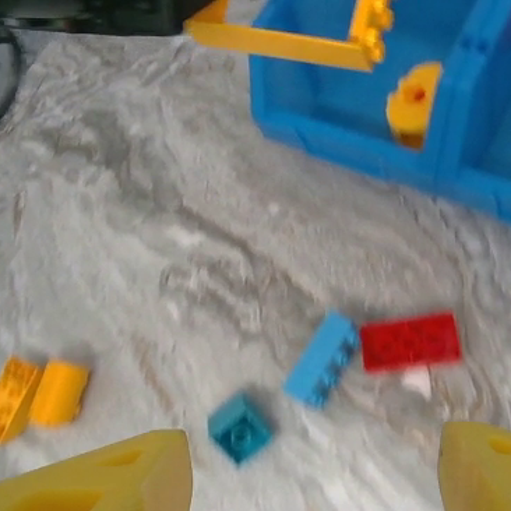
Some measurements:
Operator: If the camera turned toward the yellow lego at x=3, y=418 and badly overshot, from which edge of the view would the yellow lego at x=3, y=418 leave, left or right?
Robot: Right.
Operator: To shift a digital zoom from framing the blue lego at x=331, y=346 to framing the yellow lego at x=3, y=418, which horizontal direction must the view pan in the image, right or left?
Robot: Left.
